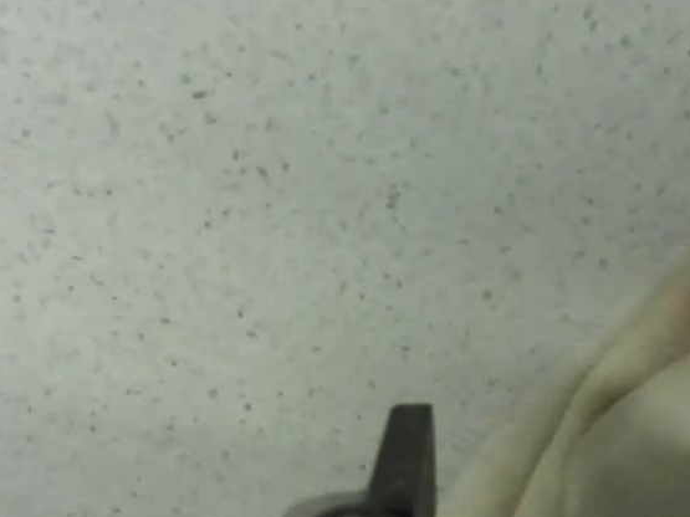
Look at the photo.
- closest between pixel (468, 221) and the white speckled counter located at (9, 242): Pixel (468, 221)
